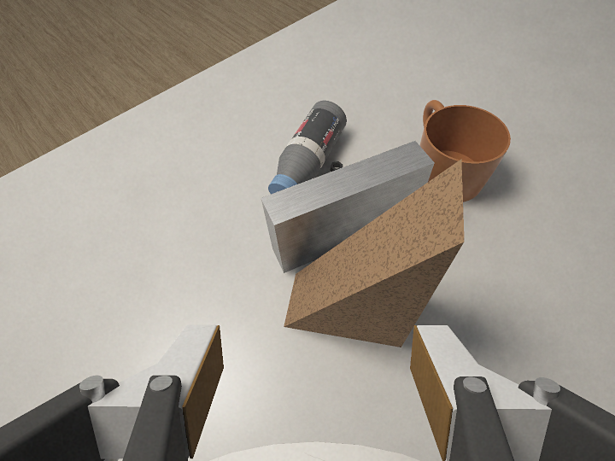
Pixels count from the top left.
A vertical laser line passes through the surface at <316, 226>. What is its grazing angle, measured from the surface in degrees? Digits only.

0

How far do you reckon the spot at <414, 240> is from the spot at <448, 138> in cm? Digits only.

25.8

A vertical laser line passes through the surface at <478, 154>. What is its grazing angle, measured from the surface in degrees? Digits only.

4

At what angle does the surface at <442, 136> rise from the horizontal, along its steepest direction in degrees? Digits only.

86

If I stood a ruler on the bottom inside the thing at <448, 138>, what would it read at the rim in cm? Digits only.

6.1

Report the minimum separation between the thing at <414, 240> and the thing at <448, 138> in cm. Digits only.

11.2

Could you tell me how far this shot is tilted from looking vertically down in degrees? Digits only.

33

